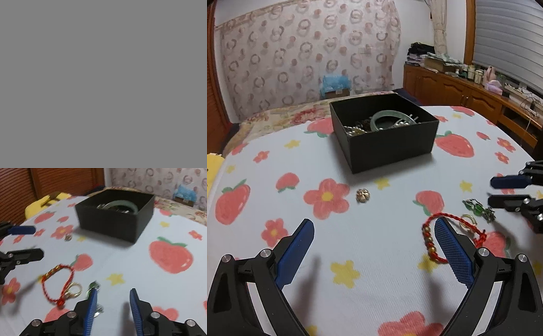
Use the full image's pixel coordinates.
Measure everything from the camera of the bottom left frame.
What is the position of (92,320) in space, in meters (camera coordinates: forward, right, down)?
(0.085, -0.010, 0.055)

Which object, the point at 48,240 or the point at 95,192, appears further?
the point at 95,192

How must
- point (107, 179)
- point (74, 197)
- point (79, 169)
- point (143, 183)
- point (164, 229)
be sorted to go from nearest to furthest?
point (164, 229) → point (74, 197) → point (79, 169) → point (143, 183) → point (107, 179)

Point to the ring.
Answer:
(74,291)

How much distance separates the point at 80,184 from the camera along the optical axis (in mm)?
1111

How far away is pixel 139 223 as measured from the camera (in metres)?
0.188

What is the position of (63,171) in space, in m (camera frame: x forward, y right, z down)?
(0.879, -0.378, -0.739)

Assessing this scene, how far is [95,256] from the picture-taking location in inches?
7.63

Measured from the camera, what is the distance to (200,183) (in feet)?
3.812

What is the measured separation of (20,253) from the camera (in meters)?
0.130

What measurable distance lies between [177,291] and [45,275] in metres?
0.194

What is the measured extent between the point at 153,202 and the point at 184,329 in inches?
9.69

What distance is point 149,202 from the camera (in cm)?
20.3

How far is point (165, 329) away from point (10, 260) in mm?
167

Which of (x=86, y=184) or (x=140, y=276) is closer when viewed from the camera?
(x=140, y=276)

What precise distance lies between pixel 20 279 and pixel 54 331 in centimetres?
16.4

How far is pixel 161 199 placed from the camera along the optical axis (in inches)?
43.75

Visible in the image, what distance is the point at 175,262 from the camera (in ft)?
0.535
